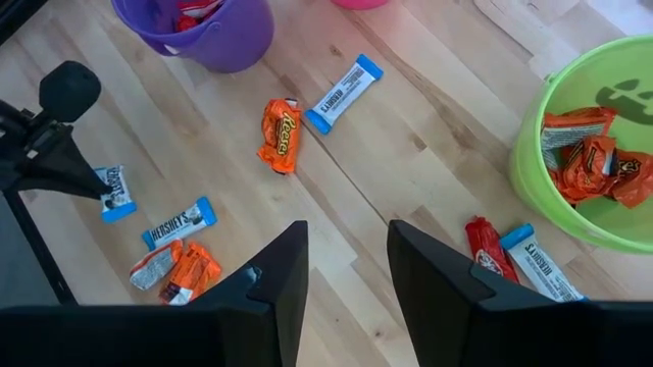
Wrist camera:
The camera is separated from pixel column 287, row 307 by 6.6 cm.
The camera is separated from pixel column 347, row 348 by 34.6 cm.
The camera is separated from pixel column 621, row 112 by 29.7 cm.
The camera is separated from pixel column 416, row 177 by 35.2 cm.
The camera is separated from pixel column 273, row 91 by 39.6 cm.
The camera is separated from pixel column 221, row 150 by 40.1 cm.
